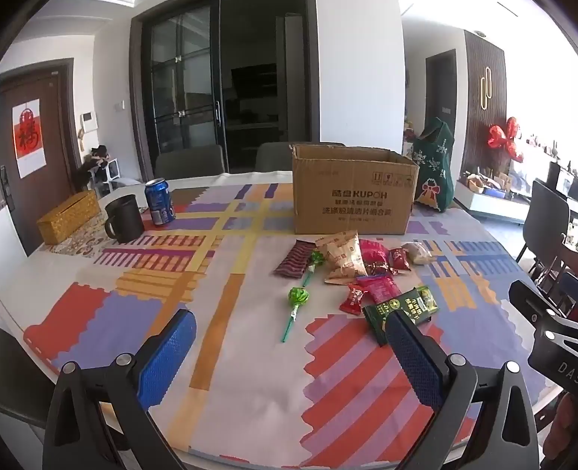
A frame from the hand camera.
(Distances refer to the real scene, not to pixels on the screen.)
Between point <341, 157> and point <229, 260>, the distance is 33 centimetres.
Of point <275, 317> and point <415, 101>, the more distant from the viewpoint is point <415, 101>.
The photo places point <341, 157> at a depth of 49 centimetres.
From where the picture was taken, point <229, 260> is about 38 centimetres away.
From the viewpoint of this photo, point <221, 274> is 35 centimetres away.
